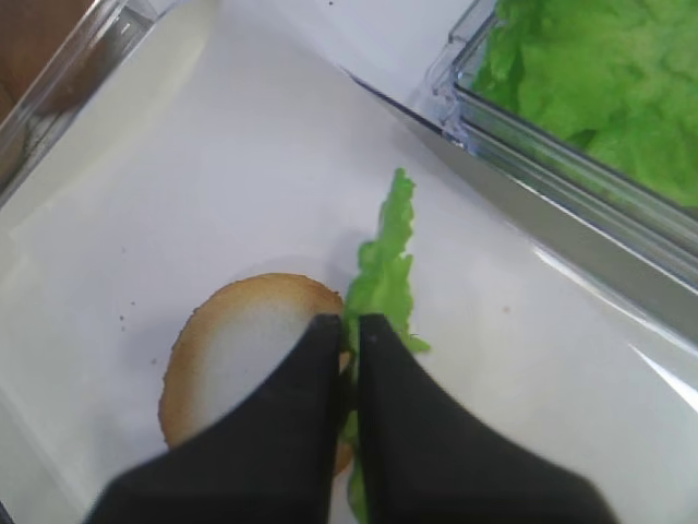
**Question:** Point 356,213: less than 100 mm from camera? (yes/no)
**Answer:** No

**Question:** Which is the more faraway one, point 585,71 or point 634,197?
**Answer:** Point 585,71

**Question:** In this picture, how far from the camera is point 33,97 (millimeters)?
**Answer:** 285 mm

